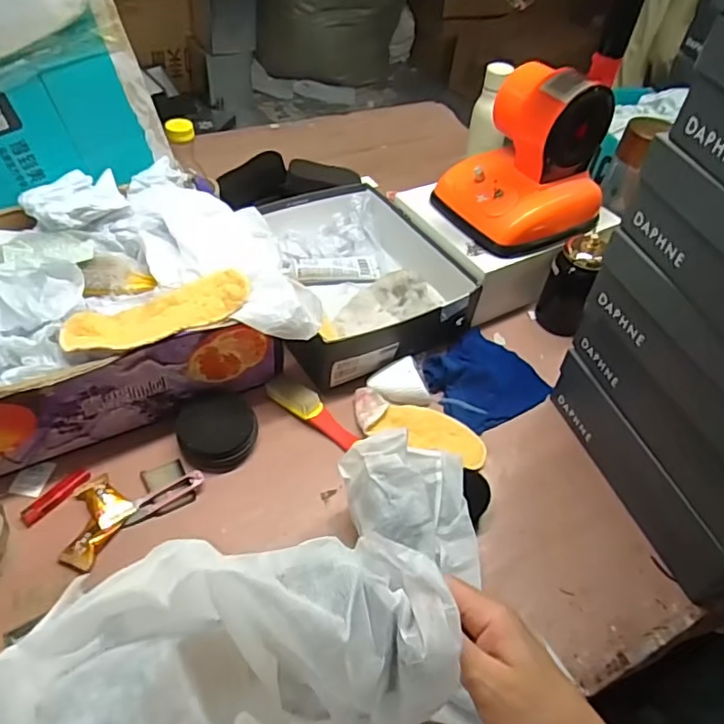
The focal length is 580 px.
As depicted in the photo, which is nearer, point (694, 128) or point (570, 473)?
point (694, 128)

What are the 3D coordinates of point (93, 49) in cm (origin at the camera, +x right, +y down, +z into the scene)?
(-32.1, -37.3, 69.3)

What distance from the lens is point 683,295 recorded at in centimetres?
51.3

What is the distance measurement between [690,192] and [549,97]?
1.117 feet

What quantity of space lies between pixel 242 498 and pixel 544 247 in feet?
1.780

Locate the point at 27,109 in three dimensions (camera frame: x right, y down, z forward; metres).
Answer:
(-0.404, -0.304, 0.700)

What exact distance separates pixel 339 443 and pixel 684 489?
1.248ft

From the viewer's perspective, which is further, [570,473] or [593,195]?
[593,195]

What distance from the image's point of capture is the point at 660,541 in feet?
2.162

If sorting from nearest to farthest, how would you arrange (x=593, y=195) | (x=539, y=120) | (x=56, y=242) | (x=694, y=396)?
(x=694, y=396) → (x=56, y=242) → (x=539, y=120) → (x=593, y=195)

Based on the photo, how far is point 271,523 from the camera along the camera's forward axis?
25.46 inches

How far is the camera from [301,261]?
912 millimetres

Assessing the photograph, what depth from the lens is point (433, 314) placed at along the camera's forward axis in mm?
794

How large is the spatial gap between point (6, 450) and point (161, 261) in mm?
271

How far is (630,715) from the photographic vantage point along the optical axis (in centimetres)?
83.1

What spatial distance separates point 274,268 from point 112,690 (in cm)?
52.5

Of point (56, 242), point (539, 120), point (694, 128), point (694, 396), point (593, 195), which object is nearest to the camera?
point (694, 128)

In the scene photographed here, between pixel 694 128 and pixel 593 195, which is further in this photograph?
pixel 593 195

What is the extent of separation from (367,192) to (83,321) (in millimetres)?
519

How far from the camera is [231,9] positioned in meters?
2.403

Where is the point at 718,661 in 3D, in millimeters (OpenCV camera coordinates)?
(597, 500, 971)

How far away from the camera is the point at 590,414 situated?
2.385 ft

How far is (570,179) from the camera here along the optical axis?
2.775ft
